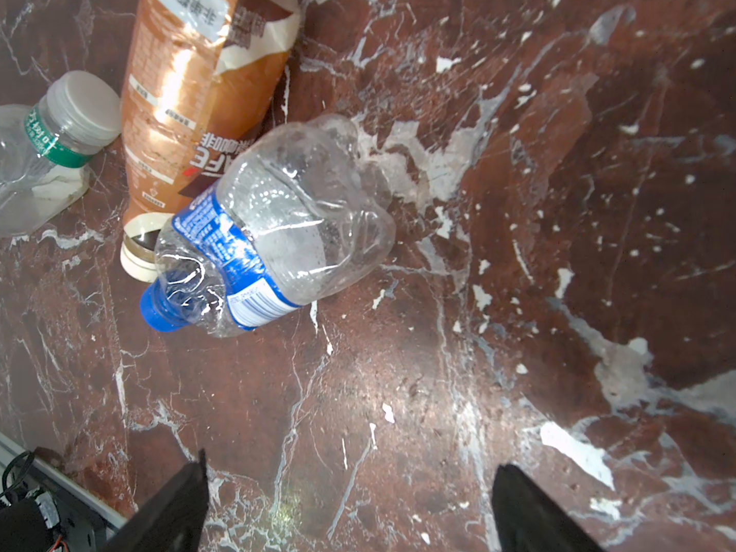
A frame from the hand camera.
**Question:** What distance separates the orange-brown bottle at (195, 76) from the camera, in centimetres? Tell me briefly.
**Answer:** It's roughly 12.9 centimeters from the lens.

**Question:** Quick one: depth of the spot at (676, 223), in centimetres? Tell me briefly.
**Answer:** It's 11.5 centimeters away.

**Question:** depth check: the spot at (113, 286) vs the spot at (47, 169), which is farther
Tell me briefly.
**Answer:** That's the spot at (113, 286).

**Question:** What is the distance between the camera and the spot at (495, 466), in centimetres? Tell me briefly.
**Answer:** Roughly 14.5 centimeters.

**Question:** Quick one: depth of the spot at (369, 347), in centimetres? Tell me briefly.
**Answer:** 16.6 centimeters, roughly.

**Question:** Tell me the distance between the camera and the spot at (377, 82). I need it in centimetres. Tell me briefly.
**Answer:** 15.3 centimeters or so.

